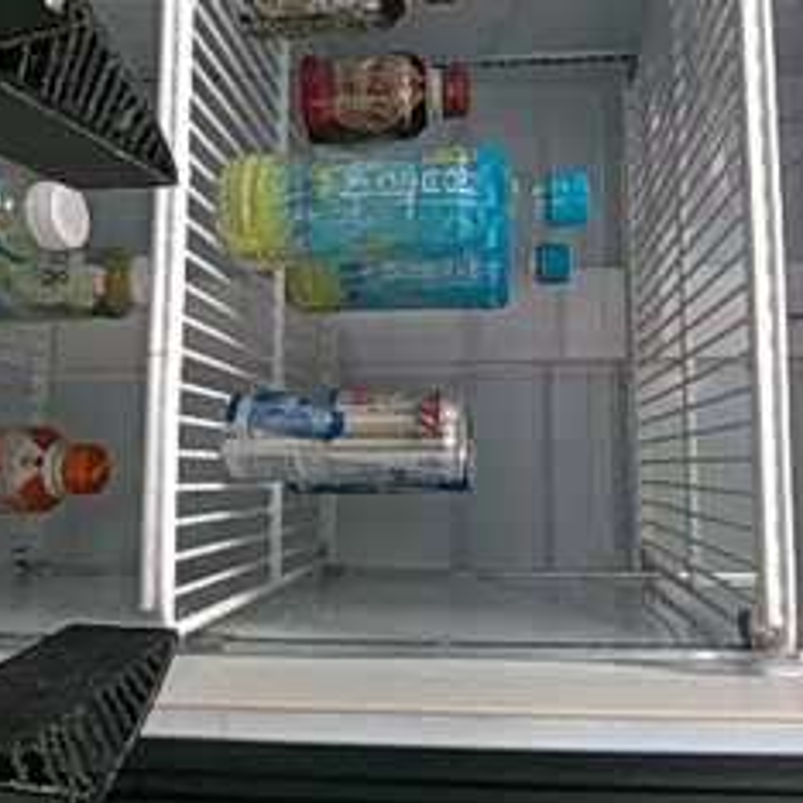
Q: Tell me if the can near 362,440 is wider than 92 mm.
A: Nope
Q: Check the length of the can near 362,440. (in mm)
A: 135 mm
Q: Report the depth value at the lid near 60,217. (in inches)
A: 17.3 in
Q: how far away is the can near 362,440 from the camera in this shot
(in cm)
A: 40.8 cm
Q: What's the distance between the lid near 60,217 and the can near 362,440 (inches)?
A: 9.0 in
